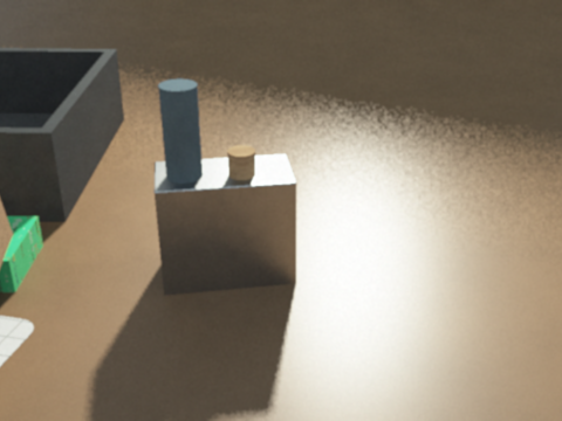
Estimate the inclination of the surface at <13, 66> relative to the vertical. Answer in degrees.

0

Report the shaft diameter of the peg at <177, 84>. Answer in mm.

19

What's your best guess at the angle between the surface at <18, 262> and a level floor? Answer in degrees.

90

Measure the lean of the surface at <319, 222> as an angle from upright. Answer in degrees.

90

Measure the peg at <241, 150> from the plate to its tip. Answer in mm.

13

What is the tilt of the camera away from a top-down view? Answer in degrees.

62

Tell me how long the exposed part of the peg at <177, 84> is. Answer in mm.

49

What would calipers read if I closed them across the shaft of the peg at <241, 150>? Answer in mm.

14

